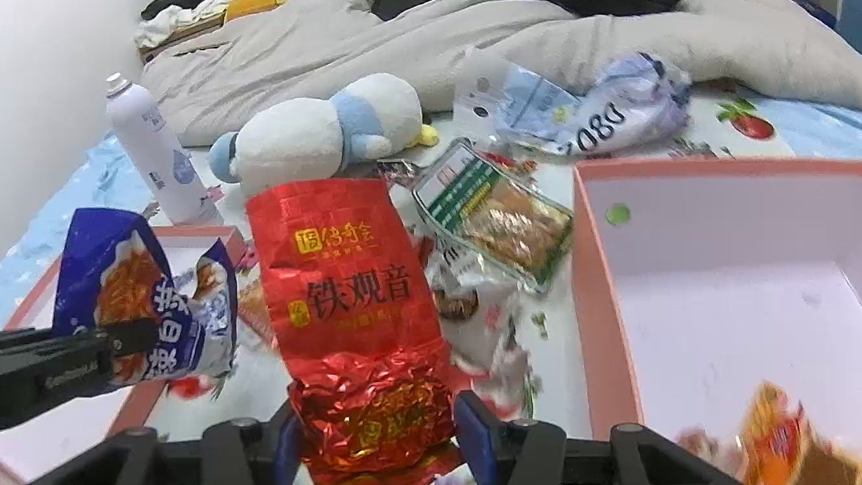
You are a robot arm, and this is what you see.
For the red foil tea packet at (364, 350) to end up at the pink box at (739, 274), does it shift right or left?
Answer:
Right
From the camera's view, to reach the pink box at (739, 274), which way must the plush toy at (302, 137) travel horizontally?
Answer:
Right
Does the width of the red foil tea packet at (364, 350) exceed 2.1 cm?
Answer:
Yes
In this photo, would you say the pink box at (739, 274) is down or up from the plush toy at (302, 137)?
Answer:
Down
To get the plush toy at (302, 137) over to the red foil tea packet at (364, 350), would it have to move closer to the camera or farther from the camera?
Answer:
Closer
